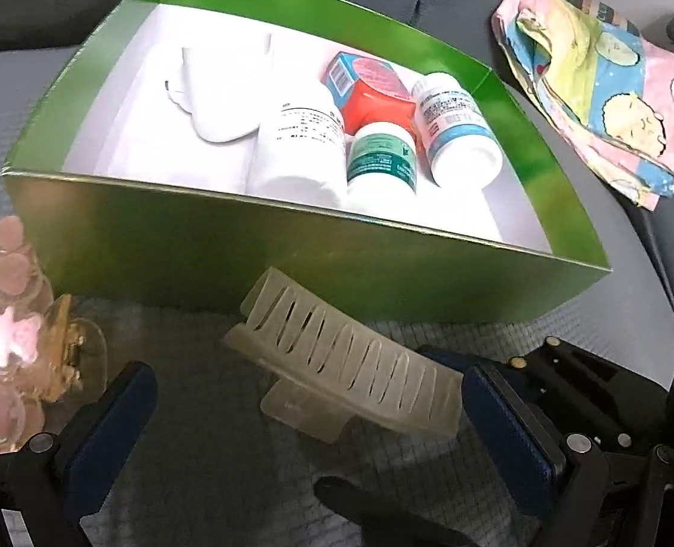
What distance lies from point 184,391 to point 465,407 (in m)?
0.098

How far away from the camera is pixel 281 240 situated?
102 millimetres

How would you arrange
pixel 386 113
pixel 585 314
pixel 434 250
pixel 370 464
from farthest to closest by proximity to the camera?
1. pixel 585 314
2. pixel 386 113
3. pixel 370 464
4. pixel 434 250

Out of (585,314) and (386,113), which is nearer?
(386,113)

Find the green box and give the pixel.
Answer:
(253, 250)

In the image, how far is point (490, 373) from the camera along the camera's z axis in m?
0.100

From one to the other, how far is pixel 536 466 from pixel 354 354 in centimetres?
6.4

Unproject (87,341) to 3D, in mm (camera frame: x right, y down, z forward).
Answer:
(-90, 26, 110)

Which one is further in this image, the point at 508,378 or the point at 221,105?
the point at 221,105

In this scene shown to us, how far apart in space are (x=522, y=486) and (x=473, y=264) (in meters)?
0.082

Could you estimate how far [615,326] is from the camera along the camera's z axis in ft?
0.965

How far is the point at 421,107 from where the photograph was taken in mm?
236

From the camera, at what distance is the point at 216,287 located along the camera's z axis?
0.405 feet

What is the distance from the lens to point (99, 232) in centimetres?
8.6

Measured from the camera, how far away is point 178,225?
9.0cm

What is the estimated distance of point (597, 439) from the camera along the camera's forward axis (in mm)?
105

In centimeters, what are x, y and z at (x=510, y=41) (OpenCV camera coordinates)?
(28.7, -36.6, 46.0)

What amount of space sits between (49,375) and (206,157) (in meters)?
0.131
